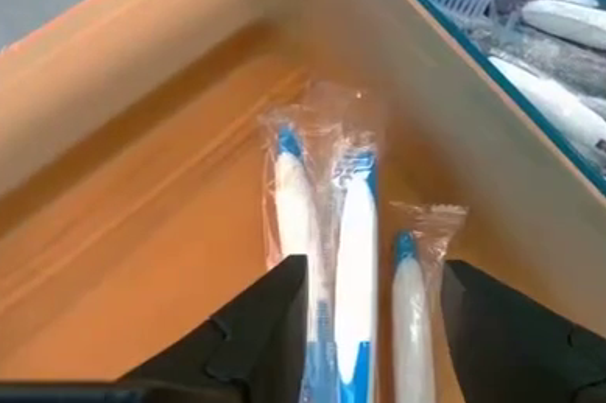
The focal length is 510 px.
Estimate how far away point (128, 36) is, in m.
0.152
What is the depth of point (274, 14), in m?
0.180
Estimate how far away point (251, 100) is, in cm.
18.5
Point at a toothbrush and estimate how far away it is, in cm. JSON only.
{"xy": [357, 226], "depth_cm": 14.5}
